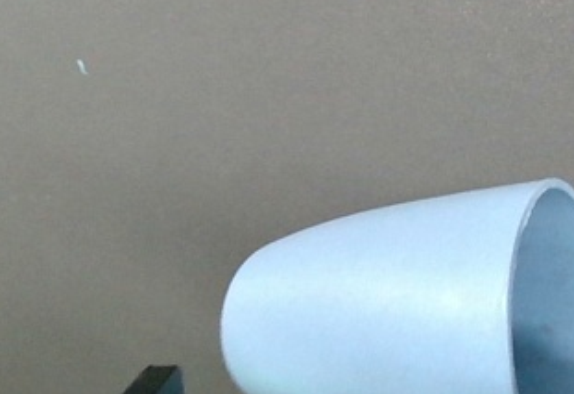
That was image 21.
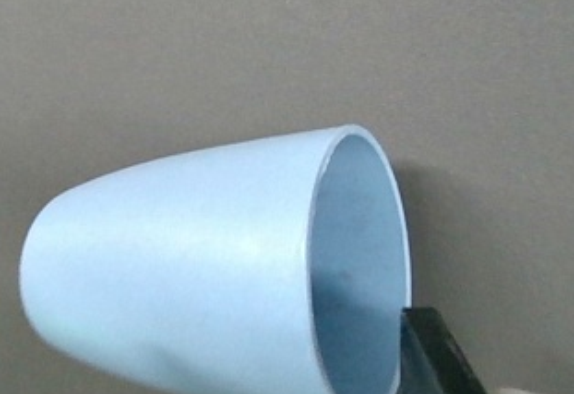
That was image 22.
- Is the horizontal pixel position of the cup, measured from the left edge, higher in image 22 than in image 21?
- No.
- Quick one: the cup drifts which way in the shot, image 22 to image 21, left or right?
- Right.
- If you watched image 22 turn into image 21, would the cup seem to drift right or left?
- Right.
